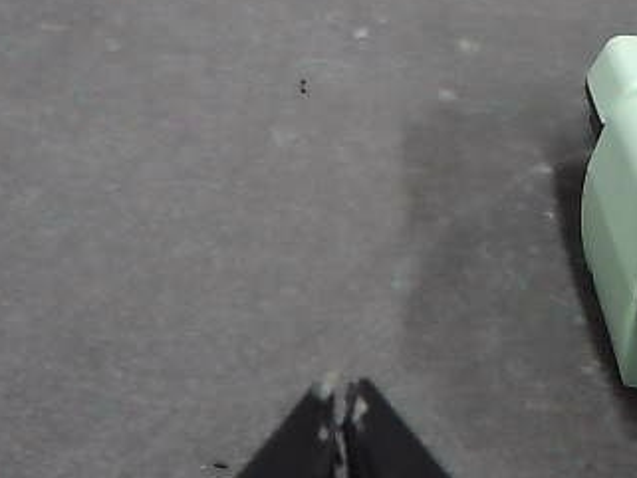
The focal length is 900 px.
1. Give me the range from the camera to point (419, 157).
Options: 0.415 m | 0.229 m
0.415 m
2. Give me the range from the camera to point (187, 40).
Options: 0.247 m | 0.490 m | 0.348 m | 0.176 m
0.490 m
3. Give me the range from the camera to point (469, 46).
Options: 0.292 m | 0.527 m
0.527 m
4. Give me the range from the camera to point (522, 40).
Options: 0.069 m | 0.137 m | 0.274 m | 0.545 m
0.545 m
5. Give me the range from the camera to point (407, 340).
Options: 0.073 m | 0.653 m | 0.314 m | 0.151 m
0.314 m
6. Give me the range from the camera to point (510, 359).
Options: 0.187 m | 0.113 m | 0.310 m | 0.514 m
0.310 m
